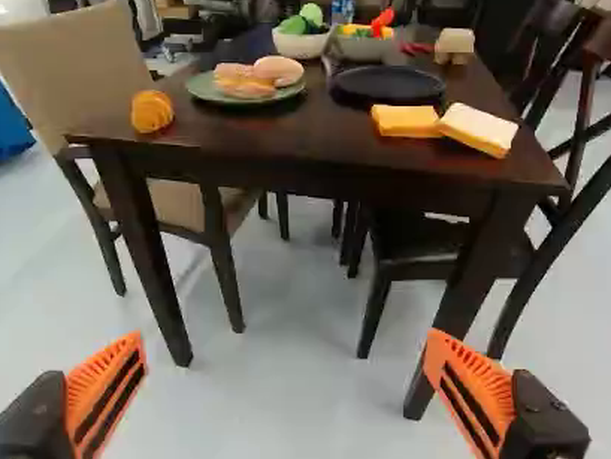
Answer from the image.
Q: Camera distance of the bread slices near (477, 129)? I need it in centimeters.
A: ~57.6 centimeters
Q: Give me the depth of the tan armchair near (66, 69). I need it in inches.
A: ~35.1 inches
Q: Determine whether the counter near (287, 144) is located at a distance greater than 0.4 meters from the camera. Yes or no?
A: Yes
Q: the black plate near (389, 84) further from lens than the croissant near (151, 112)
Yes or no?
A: Yes
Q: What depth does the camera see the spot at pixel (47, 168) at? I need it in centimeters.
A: ~205.4 centimeters
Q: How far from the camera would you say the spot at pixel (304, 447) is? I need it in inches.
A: ~32.9 inches
